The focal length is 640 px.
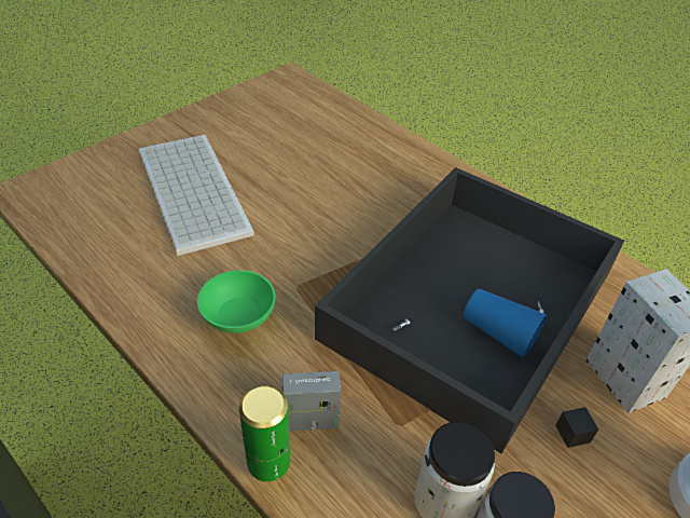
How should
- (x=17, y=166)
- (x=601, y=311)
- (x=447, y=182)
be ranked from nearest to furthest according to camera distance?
(x=601, y=311)
(x=447, y=182)
(x=17, y=166)

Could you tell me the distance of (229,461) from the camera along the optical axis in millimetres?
789

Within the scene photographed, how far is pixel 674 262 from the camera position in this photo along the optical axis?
2.21 metres

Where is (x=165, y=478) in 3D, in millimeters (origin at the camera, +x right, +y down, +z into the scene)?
(-449, 548, 1592)

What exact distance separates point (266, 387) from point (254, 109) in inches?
31.34

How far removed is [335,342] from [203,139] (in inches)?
21.81

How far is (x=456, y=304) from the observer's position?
98.1 centimetres

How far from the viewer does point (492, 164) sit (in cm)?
257.3

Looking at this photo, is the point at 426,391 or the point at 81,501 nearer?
the point at 426,391

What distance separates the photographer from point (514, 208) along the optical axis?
1070 millimetres

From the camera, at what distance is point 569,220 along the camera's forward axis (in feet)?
3.35

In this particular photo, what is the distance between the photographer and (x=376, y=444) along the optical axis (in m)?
0.81

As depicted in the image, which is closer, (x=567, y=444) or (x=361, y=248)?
(x=567, y=444)

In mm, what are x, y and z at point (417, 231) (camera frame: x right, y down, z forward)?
(121, -46, 1060)

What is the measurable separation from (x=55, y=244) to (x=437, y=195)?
24.93 inches

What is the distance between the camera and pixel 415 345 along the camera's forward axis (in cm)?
92.2

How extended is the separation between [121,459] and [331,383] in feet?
3.54
